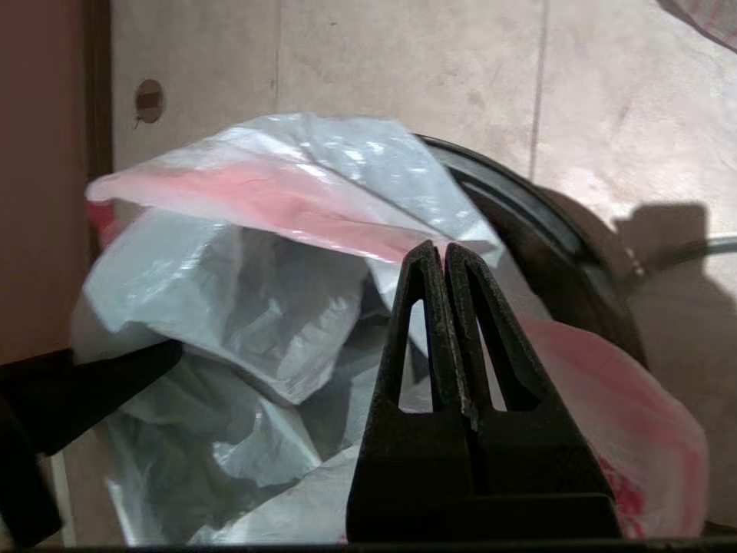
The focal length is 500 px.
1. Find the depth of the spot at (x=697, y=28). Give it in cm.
Along the camera's viewing axis, the spot at (x=697, y=28) is 36.6 cm out.
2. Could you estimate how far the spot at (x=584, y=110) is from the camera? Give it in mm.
Looking through the camera, the spot at (x=584, y=110) is about 414 mm away.
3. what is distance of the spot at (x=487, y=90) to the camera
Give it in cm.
The depth of the spot at (x=487, y=90) is 45.6 cm.
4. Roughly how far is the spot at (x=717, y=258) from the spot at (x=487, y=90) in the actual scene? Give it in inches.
The actual distance between the spot at (x=717, y=258) and the spot at (x=487, y=90) is close to 9.6 in.
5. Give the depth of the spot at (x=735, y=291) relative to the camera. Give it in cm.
The spot at (x=735, y=291) appears at a camera distance of 36.8 cm.
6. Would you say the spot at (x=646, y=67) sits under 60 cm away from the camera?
Yes
